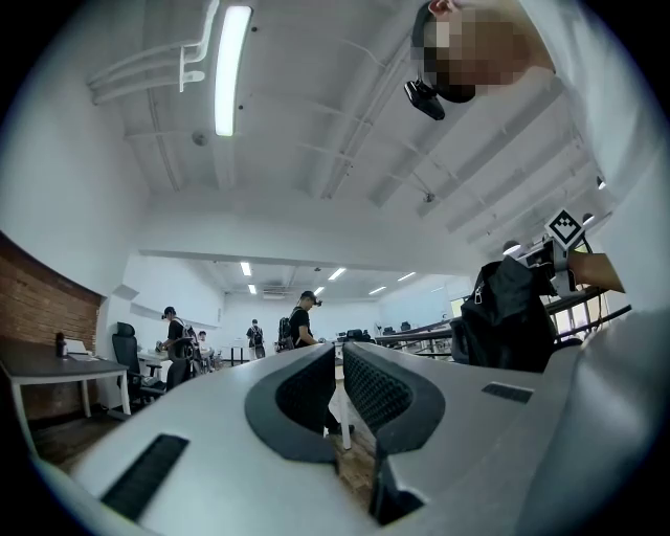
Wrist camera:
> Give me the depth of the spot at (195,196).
1.784 m.
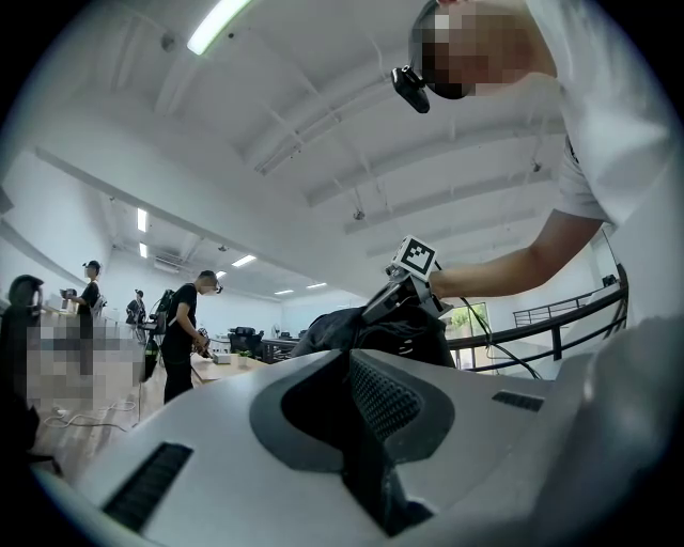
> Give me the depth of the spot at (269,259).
2.298 m.
